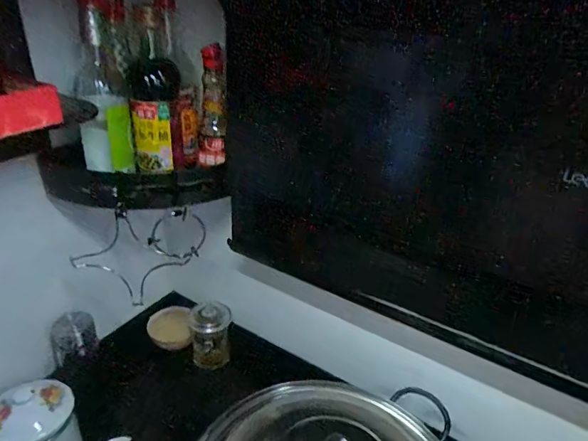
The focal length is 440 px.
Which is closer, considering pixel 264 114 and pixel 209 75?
pixel 209 75

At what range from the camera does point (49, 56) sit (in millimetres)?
722

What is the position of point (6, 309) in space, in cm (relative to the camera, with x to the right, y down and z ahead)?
(-53.7, 16.7, 81.4)

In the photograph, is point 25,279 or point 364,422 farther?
point 25,279

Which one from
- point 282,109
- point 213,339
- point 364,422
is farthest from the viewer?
point 213,339

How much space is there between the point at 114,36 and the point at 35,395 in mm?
573

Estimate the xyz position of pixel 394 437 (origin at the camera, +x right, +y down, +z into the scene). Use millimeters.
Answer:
(137, 295, 592)

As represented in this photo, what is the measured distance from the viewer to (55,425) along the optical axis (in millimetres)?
685

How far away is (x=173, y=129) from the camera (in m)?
0.67

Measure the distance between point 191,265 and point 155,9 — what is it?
56.9 cm

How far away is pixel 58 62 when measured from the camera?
2.445ft

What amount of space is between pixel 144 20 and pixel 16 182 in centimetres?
29.2

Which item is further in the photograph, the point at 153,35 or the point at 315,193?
the point at 315,193

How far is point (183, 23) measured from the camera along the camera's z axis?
67.0cm

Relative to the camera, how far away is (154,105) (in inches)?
24.58

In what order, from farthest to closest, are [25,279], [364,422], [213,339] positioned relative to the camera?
[213,339] → [25,279] → [364,422]

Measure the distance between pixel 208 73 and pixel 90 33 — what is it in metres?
0.17

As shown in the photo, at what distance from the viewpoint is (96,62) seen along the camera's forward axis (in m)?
0.61

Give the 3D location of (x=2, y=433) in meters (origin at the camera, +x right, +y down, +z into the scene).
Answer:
(-0.444, 0.325, 0.664)

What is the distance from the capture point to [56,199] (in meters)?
0.75

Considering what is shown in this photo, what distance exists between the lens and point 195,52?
696mm

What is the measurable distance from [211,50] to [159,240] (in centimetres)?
29.8

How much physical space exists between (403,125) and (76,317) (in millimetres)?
654
